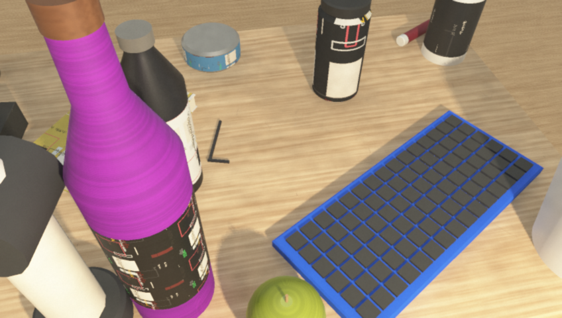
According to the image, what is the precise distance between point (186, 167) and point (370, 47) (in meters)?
0.481

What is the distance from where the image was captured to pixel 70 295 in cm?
32.6

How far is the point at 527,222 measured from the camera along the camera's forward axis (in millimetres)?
475

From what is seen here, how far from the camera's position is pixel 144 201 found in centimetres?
26.3

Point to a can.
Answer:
(211, 47)

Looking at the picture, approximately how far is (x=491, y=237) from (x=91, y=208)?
392mm

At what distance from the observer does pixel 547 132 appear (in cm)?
170.9

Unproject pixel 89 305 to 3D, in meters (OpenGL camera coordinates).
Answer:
(-0.151, -0.116, -0.350)

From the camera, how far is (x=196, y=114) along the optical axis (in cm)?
58.5

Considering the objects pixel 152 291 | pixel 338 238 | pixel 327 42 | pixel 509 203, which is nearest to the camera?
pixel 152 291

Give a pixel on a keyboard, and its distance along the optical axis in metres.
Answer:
(405, 218), 0.461 metres

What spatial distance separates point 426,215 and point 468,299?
0.090 meters

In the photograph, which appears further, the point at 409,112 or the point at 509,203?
the point at 409,112

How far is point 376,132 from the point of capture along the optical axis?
0.565 m

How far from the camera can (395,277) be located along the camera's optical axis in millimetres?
414

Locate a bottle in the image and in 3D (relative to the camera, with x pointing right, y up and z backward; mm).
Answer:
[126, 169], at (-87, -6, -251)

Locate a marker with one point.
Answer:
(412,34)

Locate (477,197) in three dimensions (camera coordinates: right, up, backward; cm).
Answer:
(21.1, -4.2, -47.6)

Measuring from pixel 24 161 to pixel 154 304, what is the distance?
16.1 cm

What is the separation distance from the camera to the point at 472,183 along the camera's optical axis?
48.9 cm
